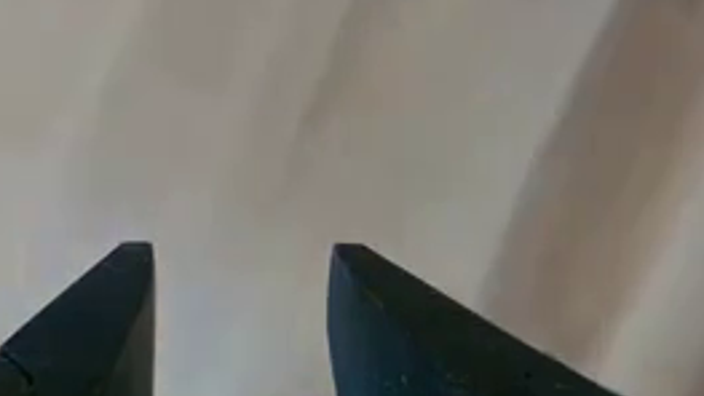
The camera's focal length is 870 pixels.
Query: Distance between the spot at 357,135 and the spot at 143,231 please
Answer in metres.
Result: Roughly 0.08m
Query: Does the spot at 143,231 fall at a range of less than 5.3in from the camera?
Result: Nope
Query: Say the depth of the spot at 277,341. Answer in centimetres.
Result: Roughly 29cm
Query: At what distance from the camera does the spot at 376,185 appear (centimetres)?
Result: Roughly 29cm
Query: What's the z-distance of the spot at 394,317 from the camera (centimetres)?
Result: Roughly 9cm
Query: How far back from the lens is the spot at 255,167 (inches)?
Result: Roughly 11in
